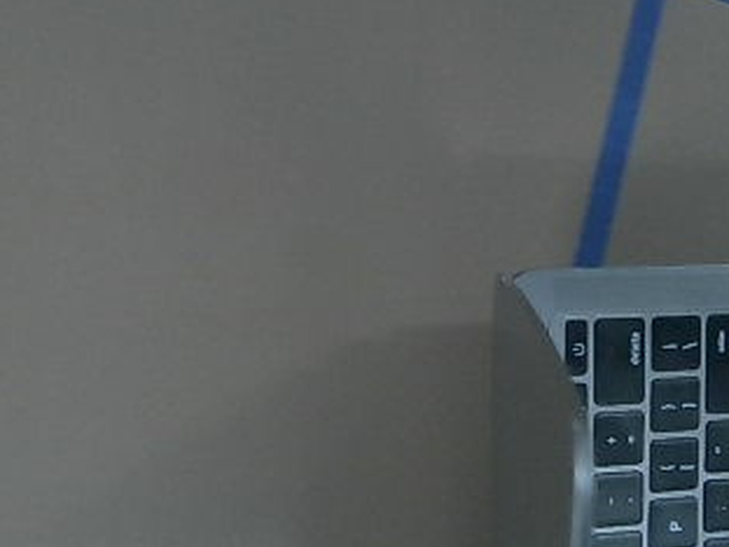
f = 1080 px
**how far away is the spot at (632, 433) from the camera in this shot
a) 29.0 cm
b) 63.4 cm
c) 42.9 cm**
a

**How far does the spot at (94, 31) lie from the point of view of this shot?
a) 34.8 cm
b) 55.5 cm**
a

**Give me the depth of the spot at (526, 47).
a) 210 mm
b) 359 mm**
b

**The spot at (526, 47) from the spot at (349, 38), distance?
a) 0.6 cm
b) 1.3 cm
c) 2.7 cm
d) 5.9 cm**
d

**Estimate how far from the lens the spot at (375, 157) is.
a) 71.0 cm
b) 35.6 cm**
b

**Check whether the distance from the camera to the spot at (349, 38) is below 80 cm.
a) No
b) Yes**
b

